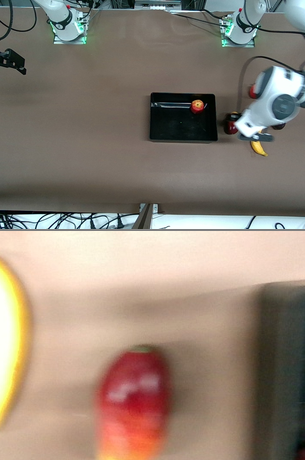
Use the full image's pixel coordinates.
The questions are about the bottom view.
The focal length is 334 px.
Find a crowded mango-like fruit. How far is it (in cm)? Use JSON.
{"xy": [132, 408], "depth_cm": 27.1}
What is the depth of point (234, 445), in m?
0.34
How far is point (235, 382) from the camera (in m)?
0.32
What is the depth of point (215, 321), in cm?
30.0
